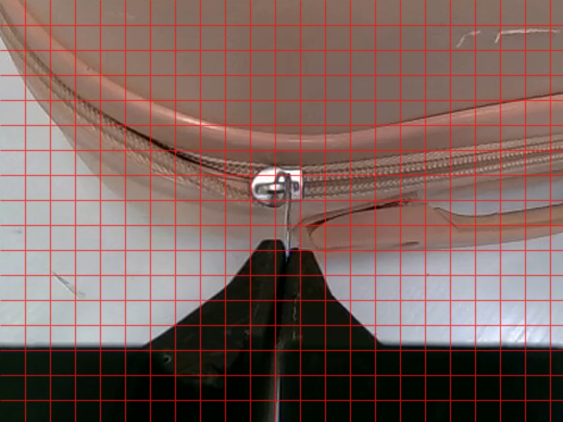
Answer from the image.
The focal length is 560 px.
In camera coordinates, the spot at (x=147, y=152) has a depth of 5.9 inches.
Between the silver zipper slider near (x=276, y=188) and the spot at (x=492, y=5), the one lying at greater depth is the silver zipper slider near (x=276, y=188).
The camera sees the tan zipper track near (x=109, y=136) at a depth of 5.9 inches.
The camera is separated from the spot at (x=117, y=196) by 10.3 inches.
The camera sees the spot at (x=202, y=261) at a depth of 10.3 inches.
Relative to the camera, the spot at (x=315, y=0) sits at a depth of 4.2 inches.
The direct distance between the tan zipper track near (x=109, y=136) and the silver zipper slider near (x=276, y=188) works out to 1.8 inches.
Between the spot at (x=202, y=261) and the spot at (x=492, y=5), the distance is 7.1 inches.
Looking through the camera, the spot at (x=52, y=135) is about 10.3 inches away.
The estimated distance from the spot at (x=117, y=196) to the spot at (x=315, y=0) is 7.0 inches.
